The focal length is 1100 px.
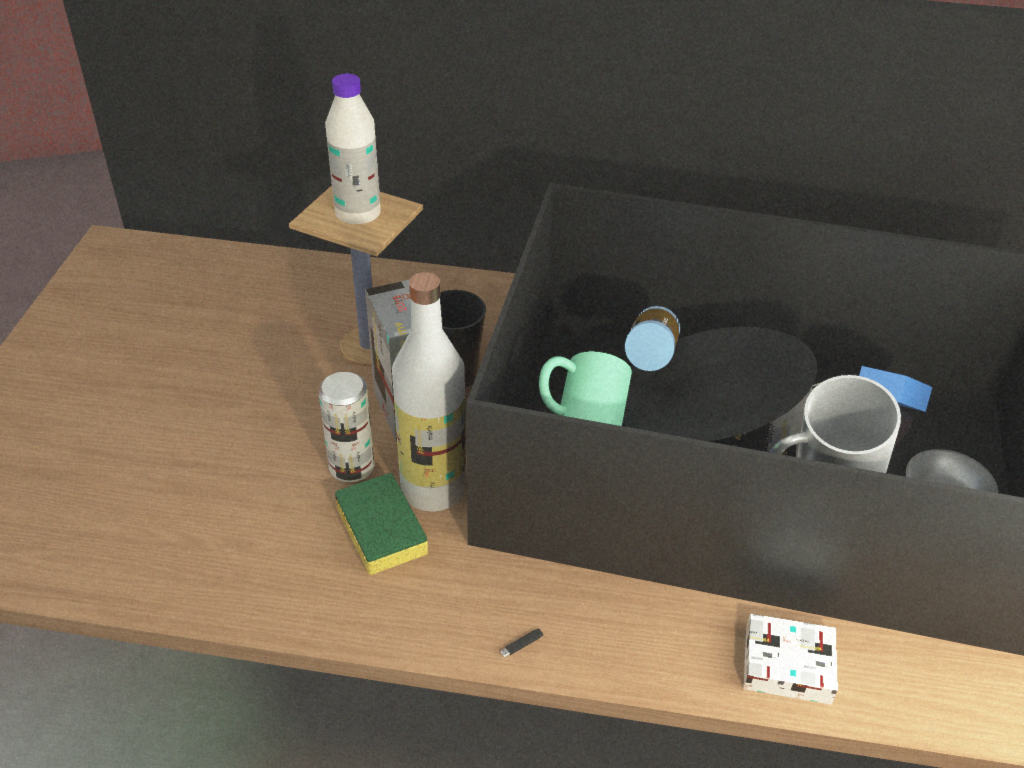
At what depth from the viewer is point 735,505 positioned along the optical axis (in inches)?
42.24

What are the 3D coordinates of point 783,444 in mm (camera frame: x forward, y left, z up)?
(1064, -264, -59)

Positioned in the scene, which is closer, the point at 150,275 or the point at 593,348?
the point at 593,348

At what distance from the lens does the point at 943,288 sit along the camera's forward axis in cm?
131.3

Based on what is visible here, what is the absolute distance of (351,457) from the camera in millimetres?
1243

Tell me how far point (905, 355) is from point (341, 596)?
76.4 cm

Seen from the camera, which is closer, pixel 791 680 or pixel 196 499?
pixel 791 680

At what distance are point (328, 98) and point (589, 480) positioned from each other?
0.748 m

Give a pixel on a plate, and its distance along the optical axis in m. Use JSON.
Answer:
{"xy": [721, 384], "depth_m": 1.230}

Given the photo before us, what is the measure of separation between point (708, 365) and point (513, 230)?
48.5cm

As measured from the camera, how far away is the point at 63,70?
10.397 ft

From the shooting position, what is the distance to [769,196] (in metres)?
1.537

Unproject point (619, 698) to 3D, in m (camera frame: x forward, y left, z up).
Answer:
(1.079, -0.106, -0.310)

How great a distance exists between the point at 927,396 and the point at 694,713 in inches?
17.89

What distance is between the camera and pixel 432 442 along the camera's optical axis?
1170 millimetres

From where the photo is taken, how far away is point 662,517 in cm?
110.9

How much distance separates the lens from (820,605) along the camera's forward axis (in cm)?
114.5
